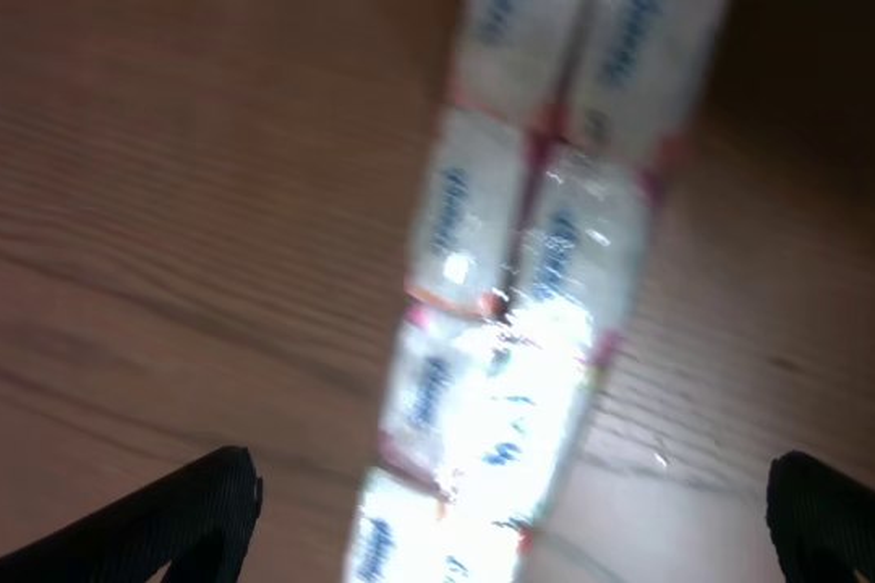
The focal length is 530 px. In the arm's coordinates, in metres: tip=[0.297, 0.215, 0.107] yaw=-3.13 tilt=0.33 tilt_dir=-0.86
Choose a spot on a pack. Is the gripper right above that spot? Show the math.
Pack: pixel (524, 308)
Where the gripper would land: (550, 373)
Offset right in the image ≈ -0.008 m
Offset up in the image ≈ 0.018 m
Image right, in the arm's axes = (cos(yaw), sin(yaw)) = (cos(-3.13), sin(-3.13)) = (-1.000, -0.012)
Image up, in the arm's axes = (-sin(yaw), cos(yaw)) = (0.012, -1.000)
Move = offset right × image right + offset up × image up = -0.008 × (-1.000, -0.012) + 0.018 × (0.012, -1.000) = (0.008, -0.018) m
Goal = tip + move = (0.297, 0.215) + (0.008, -0.018) = (0.305, 0.197) m
Length of the move = √(0.008² + (-0.018)²) = 0.01970 m
Lined up (within 0.02 m)? 0.01970 < 0.02, so yes
